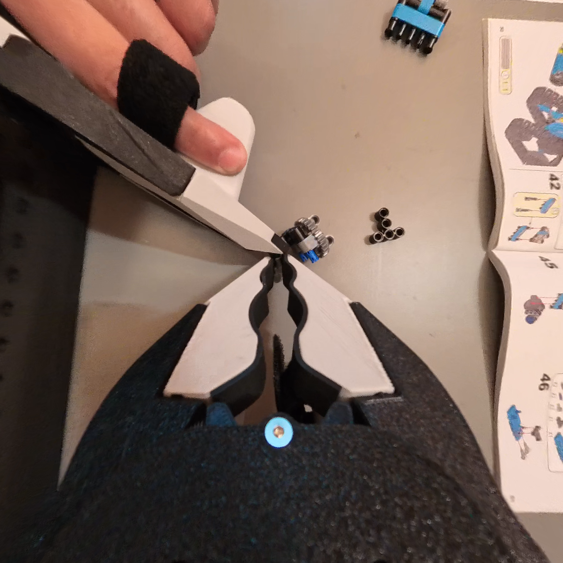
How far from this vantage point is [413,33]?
0.178m

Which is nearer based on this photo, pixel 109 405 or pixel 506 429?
pixel 109 405

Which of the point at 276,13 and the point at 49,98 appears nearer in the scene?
the point at 49,98

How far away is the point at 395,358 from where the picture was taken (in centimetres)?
7.2

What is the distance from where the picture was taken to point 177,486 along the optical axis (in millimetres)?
44

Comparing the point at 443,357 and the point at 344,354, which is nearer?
the point at 344,354

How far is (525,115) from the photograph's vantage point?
0.591 ft

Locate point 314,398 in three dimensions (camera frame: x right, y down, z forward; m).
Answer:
(0.010, 0.036, 0.072)

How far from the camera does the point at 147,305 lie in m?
0.167

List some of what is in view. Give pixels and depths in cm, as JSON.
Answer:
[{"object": "dark perforated mat", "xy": [36, 274], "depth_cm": 14.7}, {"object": "grey table", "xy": [335, 106], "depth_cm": 18.0}, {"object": "open instruction booklet", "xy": [524, 274], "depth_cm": 16.2}]

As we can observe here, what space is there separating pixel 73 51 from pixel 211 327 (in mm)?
106

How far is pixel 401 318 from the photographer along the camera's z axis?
17.2cm

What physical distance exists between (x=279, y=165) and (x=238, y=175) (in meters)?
0.071

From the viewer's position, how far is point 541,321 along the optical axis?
16.0cm

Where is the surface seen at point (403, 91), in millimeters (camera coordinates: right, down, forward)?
(94, -147, 183)

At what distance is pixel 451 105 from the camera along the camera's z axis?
18.3 cm

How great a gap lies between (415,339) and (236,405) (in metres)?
0.150

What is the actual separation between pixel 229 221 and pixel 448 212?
0.543 feet
